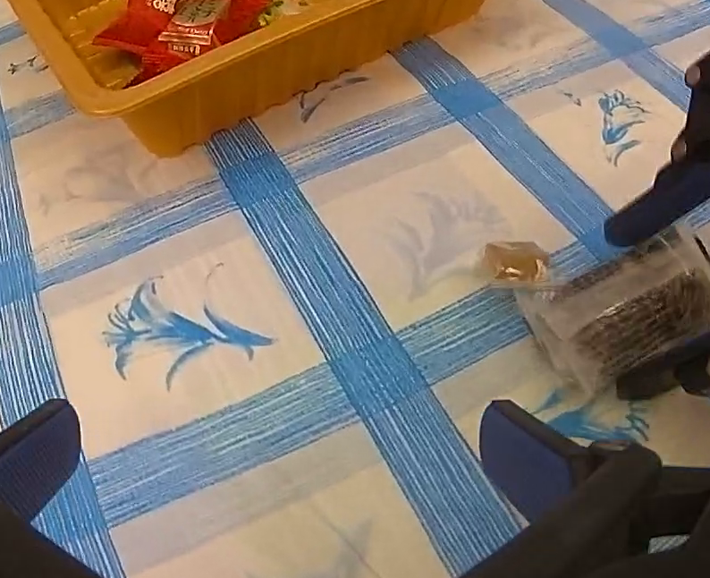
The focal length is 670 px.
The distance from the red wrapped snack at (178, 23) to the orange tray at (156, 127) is 3 in.
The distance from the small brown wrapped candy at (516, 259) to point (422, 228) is 2 in.
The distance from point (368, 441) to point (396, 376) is 1 in.
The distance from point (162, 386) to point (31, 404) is 2 in.
